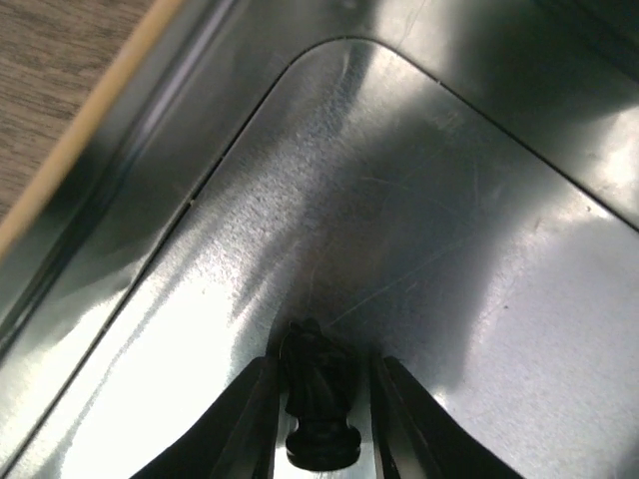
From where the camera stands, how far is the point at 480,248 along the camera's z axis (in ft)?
0.324

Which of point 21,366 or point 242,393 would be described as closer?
point 242,393

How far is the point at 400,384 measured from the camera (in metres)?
0.077

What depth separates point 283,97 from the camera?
0.096 meters

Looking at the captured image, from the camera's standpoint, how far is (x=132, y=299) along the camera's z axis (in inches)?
3.89

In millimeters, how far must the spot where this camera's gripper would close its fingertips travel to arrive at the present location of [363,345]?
13

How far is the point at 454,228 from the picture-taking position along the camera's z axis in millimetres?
98

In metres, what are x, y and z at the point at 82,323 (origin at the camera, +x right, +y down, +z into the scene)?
(-0.060, 0.022, 0.099)

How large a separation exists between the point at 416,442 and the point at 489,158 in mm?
69

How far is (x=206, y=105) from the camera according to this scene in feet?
0.315

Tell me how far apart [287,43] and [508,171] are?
6.4cm

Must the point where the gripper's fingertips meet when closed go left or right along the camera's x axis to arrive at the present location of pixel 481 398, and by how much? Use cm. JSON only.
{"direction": "right", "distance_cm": 4.1}

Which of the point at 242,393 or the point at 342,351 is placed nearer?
the point at 242,393

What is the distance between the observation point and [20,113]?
0.097 m

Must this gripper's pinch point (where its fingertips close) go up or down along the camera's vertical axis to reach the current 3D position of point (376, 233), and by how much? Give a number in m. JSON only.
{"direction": "up", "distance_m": 0.036}

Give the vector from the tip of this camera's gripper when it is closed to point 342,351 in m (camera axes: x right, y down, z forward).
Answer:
(0.005, -0.006, 0.002)

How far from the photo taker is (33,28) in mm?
96

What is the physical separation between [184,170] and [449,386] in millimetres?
87

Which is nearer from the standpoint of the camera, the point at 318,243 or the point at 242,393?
the point at 242,393

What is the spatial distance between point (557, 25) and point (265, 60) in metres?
0.072

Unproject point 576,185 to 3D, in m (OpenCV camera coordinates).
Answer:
(0.065, -0.014, 0.097)

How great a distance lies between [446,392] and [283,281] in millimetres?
51

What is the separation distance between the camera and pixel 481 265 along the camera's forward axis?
99mm

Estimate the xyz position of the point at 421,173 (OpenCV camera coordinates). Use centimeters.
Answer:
(2.6, -1.6, 9.7)

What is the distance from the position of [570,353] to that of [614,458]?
30mm
